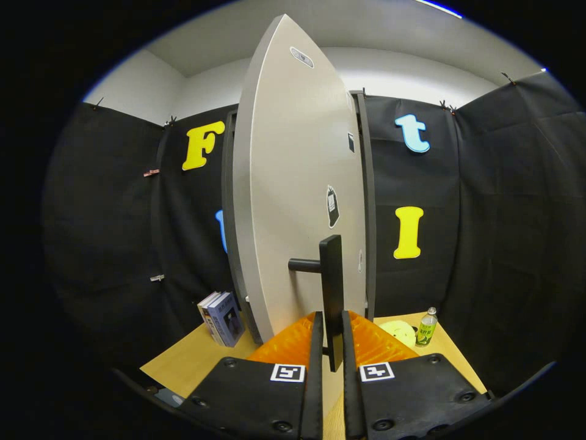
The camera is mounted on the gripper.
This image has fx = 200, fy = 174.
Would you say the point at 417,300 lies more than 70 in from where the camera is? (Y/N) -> N
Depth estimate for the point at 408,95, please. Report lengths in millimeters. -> roughly 806 mm
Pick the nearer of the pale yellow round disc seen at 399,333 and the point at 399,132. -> the pale yellow round disc seen at 399,333
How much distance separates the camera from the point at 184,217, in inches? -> roughly 39.7 in
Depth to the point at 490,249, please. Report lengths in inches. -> roughly 22.8 in
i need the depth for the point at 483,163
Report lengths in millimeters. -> roughly 599 mm
